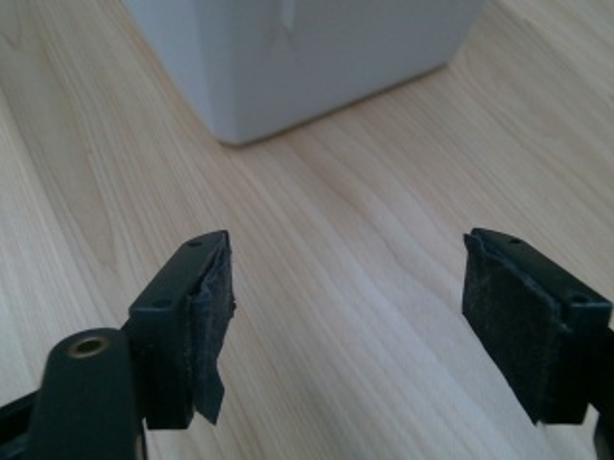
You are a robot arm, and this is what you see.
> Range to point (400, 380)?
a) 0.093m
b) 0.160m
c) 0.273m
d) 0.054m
b
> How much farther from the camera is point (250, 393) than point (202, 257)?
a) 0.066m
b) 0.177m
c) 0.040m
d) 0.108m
a
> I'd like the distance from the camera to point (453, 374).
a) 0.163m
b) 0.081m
a
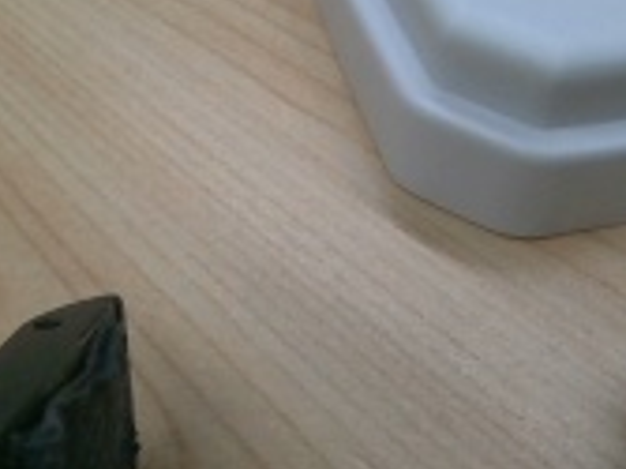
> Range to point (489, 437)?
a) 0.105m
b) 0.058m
a
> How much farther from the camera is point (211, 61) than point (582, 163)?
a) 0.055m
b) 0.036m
b
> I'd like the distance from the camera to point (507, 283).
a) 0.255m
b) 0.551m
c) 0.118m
c
